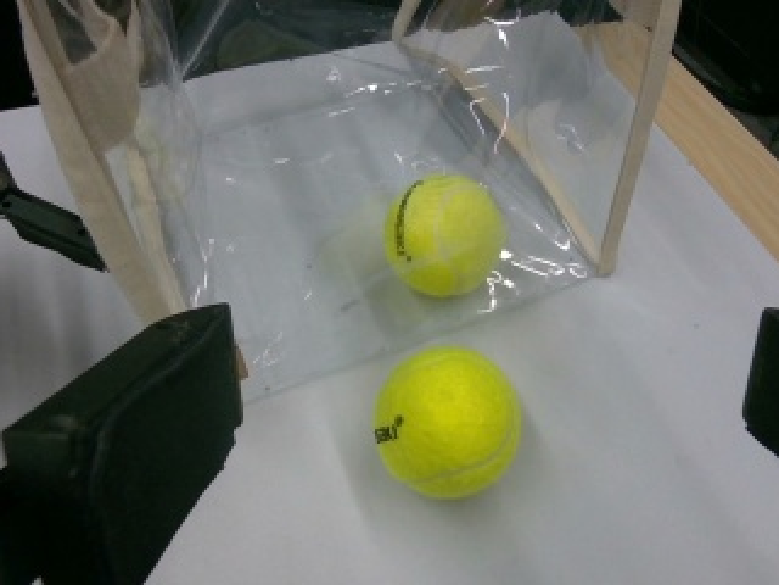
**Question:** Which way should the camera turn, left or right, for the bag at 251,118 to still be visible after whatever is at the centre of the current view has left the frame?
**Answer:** Left

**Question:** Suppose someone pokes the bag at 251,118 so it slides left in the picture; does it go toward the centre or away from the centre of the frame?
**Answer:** Away from the centre

